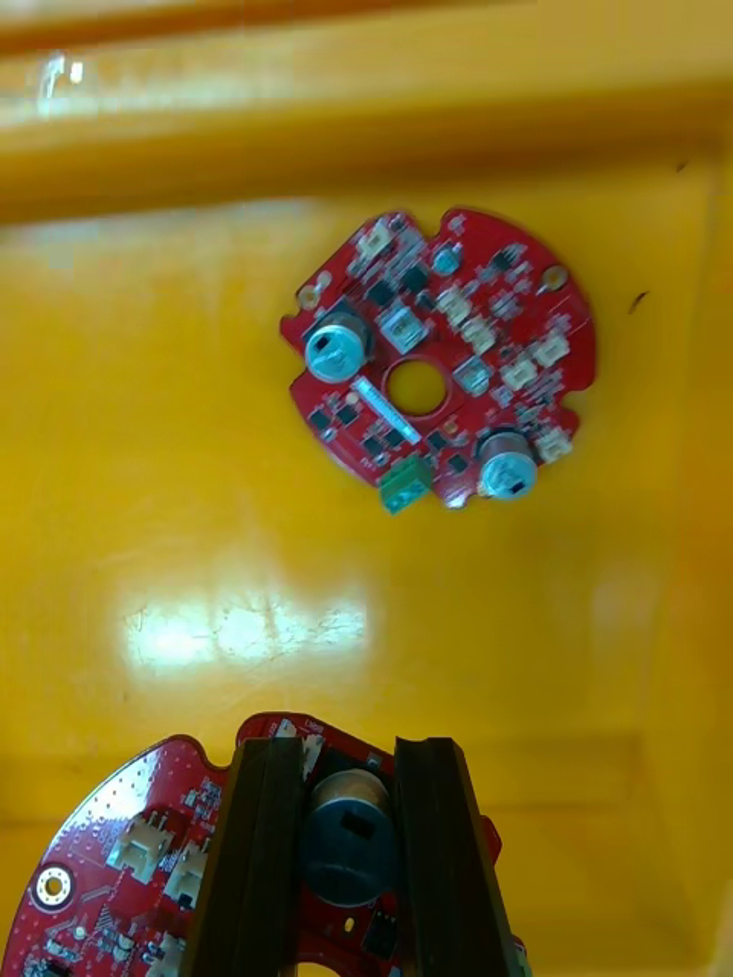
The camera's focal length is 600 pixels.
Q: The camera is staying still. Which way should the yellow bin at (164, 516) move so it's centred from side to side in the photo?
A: right
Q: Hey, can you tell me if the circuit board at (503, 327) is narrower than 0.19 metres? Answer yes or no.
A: yes
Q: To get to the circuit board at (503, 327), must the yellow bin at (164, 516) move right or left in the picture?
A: right
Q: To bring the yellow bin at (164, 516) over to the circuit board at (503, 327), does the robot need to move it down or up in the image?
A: up
